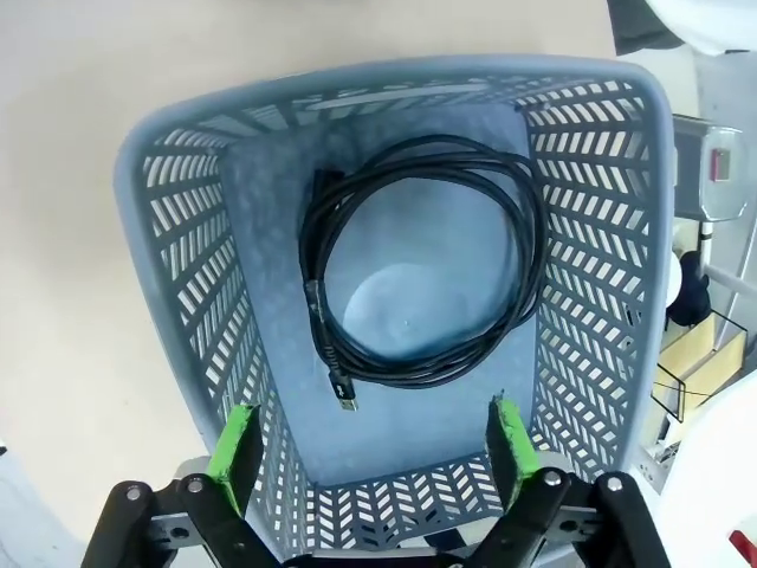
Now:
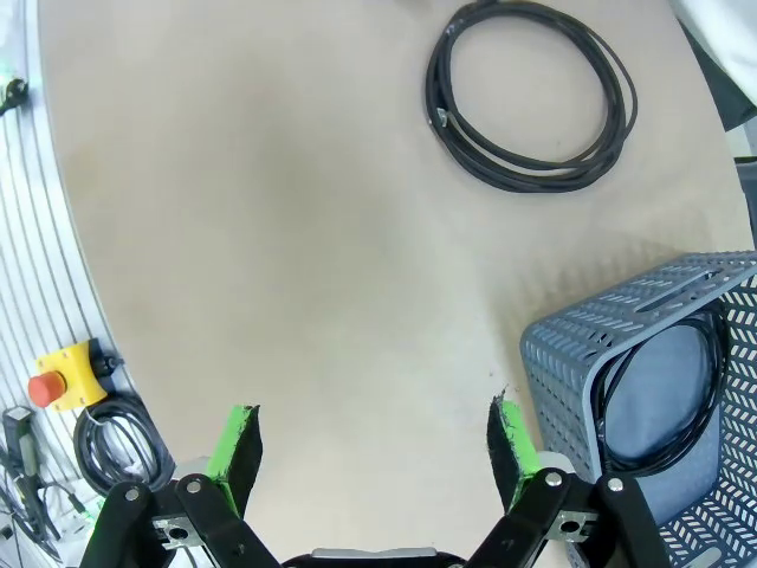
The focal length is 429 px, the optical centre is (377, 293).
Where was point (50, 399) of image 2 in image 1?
out of view
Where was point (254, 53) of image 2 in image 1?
out of view
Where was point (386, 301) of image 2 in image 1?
[78, 100]
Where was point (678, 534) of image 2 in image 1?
[456, 483]
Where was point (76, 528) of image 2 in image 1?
out of view
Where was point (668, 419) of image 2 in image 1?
[445, 319]
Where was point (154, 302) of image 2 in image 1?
out of view
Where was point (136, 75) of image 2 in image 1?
out of view
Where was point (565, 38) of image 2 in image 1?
out of view
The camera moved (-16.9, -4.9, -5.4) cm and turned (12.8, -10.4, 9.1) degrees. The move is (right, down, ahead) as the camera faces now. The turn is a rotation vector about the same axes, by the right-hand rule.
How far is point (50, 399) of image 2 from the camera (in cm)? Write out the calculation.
Match in image 1: out of view, so can't triangulate
Depth ≈ 36.8 cm
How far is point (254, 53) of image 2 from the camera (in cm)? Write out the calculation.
Match in image 1: out of view, so can't triangulate
Depth ≈ 28.6 cm
